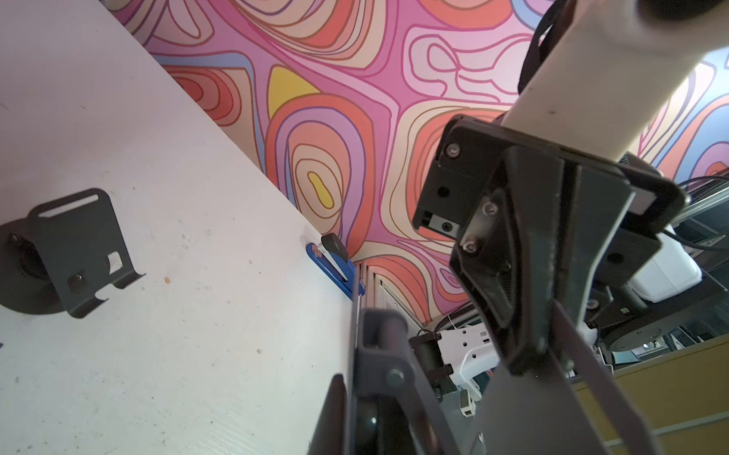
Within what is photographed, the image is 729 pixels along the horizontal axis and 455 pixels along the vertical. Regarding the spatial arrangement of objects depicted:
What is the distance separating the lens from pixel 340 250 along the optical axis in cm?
56.4

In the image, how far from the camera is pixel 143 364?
0.827 ft

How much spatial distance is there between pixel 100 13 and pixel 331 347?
0.621 m

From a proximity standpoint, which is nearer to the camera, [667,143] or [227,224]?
[227,224]

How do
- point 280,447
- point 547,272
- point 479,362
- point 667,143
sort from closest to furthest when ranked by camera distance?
point 547,272
point 280,447
point 479,362
point 667,143

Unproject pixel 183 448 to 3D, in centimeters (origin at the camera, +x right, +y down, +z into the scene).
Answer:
(-16.1, 18.4, 24.6)

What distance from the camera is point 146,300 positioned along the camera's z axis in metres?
0.281

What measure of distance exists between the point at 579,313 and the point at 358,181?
0.568m

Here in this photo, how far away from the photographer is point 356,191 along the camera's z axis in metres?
0.655

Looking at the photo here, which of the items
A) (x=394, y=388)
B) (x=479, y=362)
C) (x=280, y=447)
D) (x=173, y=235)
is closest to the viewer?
(x=394, y=388)

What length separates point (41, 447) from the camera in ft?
0.596

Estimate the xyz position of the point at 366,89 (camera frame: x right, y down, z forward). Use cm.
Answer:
(0.2, -24.7, 55.4)

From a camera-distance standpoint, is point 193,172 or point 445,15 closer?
point 193,172

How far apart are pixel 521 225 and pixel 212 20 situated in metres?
0.627

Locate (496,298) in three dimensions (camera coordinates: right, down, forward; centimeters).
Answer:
(5.2, 2.6, 11.8)

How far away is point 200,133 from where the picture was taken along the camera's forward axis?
0.482m

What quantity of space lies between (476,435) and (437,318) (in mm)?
778

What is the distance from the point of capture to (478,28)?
503mm

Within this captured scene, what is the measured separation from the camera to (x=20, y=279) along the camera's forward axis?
0.694 feet

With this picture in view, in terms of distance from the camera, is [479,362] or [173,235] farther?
[479,362]

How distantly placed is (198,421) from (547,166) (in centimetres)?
33.7

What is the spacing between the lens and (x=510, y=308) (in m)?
0.109

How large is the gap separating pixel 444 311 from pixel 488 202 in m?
0.752
